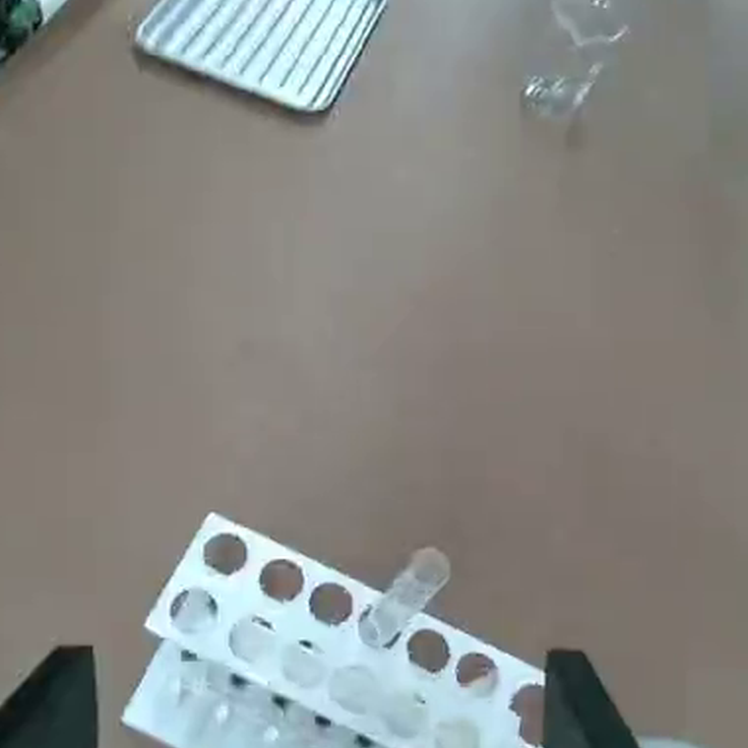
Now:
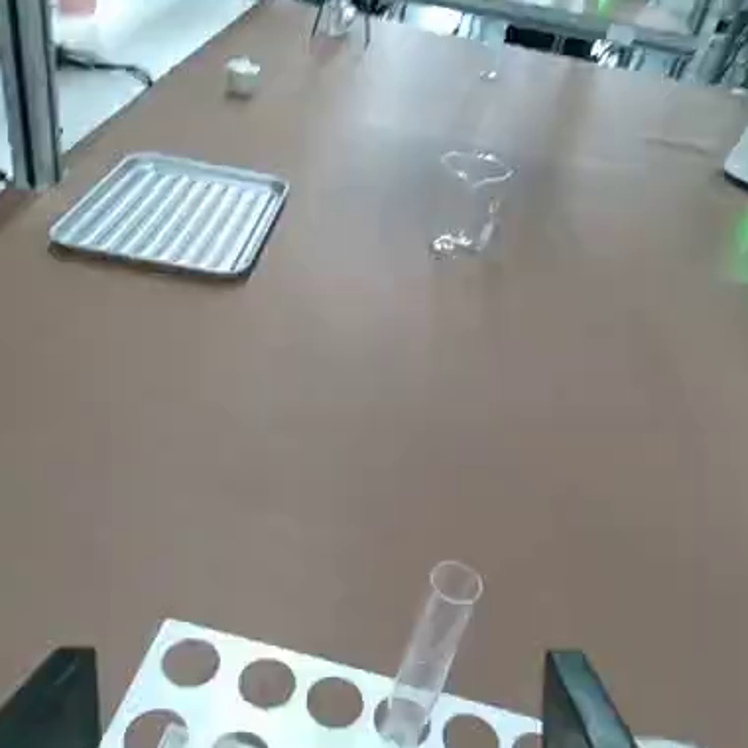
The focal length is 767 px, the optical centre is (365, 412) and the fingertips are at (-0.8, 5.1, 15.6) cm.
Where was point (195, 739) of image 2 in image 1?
[222, 616]
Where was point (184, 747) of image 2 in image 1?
[213, 621]
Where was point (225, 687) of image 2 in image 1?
[249, 578]
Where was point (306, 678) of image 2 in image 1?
[312, 580]
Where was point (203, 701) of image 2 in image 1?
[231, 587]
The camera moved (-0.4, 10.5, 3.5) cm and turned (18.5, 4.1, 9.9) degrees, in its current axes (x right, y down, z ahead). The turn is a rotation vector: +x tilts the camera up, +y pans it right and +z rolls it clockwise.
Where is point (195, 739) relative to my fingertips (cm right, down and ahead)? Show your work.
Same point in image 1: (222, 616)
Lens distortion: small
Without the rotation = (222, 616) rotated by (-18.5, -4.1, -9.9) degrees = (204, 956)
Disparity in y = 956 - 739 = 217 px
Pixels from centre = 956 - 412 = 544 px
Depth = (focal length × move down - pixels from centre × move ahead) / disparity = (767 × 10.5 - 544 × 3.5) / 217 = (8053.5 - 1904) / 217 = 6149.5 / 217 = 28.3 cm
Right of the camera = (x - centre x) × depth / focal length = (195 - 365) × 28.3 / 767 = -6.3 cm
Down from the camera = (y - centre y) × depth / focal length = (739 - 412) × 28.3 / 767 = 12.1 cm
From the fingertips = (right, down, depth) - fingertips = (-6.3, 12.1, 28.3) - (-0.8, 5.1, 15.6) = (-5.5, 7.0, 12.7) cm
Between the fingers? no
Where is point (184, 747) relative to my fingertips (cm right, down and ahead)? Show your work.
Same point in image 1: (213, 621)
Lens distortion: small
Without the rotation = (213, 621) rotated by (-18.5, -4.1, -9.9) degrees = (194, 965)
Disparity in y = 965 - 747 = 218 px
Pixels from centre = 965 - 412 = 553 px
Depth = (focal length × move down - pixels from centre × move ahead) / disparity = (767 × 10.5 - 553 × 3.5) / 218 = (8053.5 - 1935.5) / 218 = 6118 / 218 = 28.1 cm
Right of the camera = (x - centre x) × depth / focal length = (184 - 365) × 28.1 / 767 = -6.6 cm
Down from the camera = (y - centre y) × depth / focal length = (747 - 412) × 28.1 / 767 = 12.3 cm
From the fingertips = (right, down, depth) - fingertips = (-6.6, 12.3, 28.1) - (-0.8, 5.1, 15.6) = (-5.8, 7.2, 12.5) cm
Between the fingers? no
